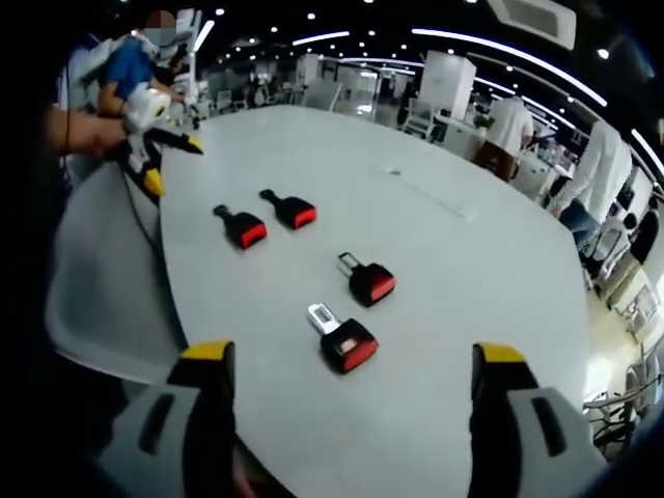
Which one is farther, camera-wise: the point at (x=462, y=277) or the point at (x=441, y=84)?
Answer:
the point at (x=441, y=84)
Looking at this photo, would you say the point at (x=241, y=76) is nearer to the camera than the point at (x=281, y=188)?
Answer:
no
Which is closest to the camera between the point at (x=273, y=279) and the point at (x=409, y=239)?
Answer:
the point at (x=273, y=279)
